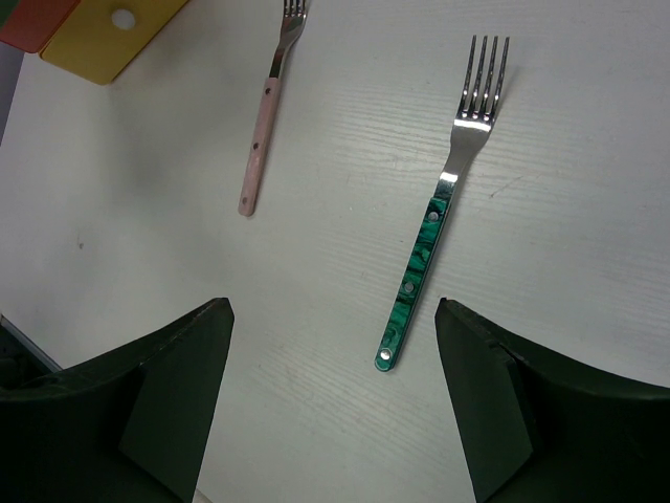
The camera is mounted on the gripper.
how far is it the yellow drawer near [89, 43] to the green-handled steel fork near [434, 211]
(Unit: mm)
403
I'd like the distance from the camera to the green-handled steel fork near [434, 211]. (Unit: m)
0.254
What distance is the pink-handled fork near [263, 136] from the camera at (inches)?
13.2
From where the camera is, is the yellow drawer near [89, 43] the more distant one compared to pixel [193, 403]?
Yep.
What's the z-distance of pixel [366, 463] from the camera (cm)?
26.8
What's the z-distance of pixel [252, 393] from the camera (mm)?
323
